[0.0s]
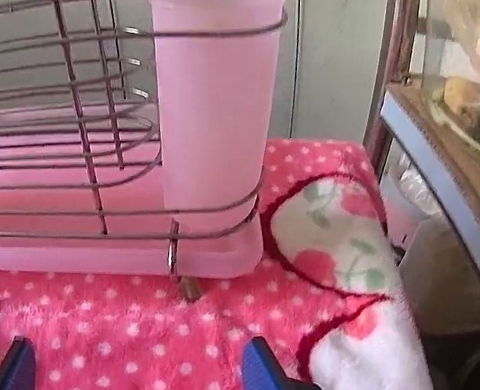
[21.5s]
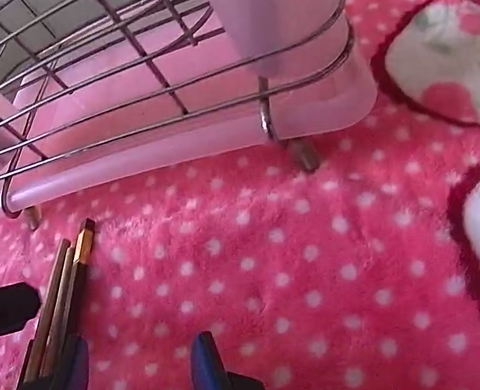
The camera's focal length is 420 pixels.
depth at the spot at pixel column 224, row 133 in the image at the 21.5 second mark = 7.6 inches
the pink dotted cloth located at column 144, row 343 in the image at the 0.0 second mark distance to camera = 8.4 inches
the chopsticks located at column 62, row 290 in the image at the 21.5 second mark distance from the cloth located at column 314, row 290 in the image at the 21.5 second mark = 5.2 inches
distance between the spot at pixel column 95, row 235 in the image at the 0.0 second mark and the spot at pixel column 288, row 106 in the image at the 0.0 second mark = 32.7 inches
